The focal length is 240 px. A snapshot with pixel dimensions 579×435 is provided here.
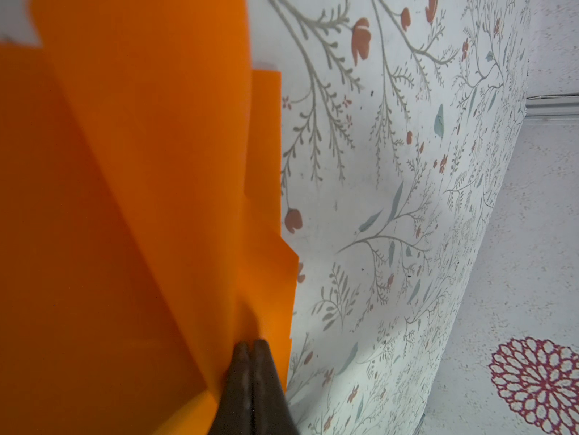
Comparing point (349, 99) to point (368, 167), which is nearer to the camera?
point (349, 99)

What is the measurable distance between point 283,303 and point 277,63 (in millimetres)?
82

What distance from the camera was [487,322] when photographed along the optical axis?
2.171 feet

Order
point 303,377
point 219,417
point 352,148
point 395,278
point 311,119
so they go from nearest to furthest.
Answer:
point 219,417, point 311,119, point 352,148, point 303,377, point 395,278

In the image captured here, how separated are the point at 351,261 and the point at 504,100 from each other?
0.386 m

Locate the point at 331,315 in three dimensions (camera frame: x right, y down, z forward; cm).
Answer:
(2.3, 5.4, 14.8)

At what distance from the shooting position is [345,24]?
0.095 meters

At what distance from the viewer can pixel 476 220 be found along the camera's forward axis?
1.566 feet

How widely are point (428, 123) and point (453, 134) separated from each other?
70 mm

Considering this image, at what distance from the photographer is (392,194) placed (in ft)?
0.558

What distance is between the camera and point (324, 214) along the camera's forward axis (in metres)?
0.116

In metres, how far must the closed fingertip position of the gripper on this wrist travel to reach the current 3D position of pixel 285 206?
0.056

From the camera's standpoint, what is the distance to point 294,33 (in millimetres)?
78

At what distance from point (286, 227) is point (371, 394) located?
24.3cm

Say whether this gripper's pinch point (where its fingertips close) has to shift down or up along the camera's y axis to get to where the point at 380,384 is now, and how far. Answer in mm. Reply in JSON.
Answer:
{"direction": "down", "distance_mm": 117}

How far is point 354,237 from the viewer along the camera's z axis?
14.5 centimetres

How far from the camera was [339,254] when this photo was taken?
13.7 centimetres

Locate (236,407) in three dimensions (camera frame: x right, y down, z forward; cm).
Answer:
(-1.4, 4.5, 6.1)

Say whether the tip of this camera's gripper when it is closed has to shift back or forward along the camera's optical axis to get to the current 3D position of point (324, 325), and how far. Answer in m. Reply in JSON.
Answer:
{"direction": "forward", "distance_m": 0.051}

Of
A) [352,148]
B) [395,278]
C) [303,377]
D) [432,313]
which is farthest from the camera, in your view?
[432,313]

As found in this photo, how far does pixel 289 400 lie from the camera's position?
0.446 feet

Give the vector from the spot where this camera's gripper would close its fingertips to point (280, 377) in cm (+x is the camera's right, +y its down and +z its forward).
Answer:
(1.0, 2.5, 2.9)

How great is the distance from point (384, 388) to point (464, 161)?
0.819 ft

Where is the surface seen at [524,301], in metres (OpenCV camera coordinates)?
(0.515, 0.174, 0.630)

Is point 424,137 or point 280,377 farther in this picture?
point 424,137

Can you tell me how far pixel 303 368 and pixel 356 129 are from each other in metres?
0.122

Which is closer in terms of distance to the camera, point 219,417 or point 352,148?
point 219,417
